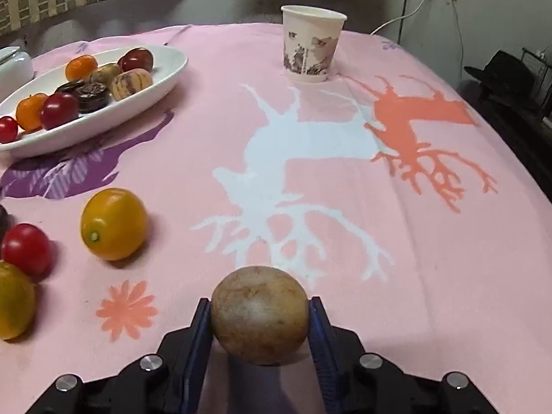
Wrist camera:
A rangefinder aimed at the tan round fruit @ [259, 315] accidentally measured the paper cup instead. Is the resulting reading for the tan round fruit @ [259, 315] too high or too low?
Too high.
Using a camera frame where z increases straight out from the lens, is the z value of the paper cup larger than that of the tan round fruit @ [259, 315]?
Yes.
